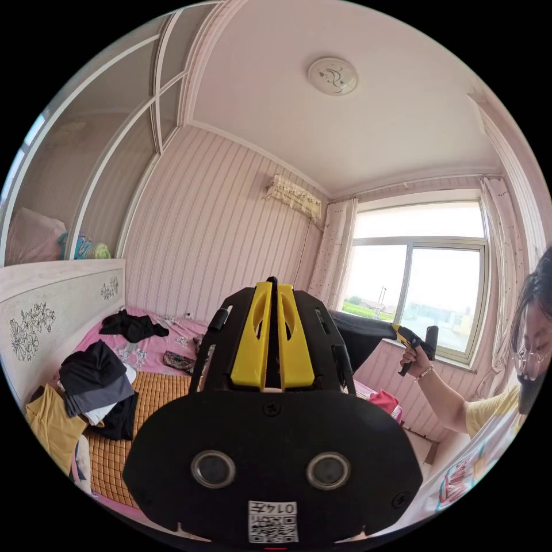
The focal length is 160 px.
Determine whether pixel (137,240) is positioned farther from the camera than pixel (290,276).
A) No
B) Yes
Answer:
A)
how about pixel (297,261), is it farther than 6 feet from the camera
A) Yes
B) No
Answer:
A)
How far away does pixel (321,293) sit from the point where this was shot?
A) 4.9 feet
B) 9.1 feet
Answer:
B)
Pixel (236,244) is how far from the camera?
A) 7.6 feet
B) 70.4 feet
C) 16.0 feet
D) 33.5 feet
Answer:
A)
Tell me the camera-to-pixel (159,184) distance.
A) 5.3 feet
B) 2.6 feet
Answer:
A)
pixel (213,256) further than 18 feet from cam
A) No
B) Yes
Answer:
A)
